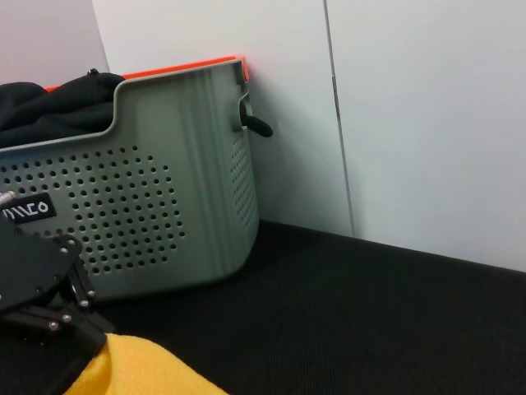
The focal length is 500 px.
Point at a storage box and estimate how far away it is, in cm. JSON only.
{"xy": [164, 206], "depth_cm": 42.3}
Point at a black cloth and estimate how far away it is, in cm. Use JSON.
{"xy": [49, 104], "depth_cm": 41.9}
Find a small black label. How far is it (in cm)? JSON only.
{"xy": [25, 211], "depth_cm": 42.2}
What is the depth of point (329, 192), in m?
0.529
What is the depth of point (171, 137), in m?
0.402
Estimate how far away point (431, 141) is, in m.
0.424
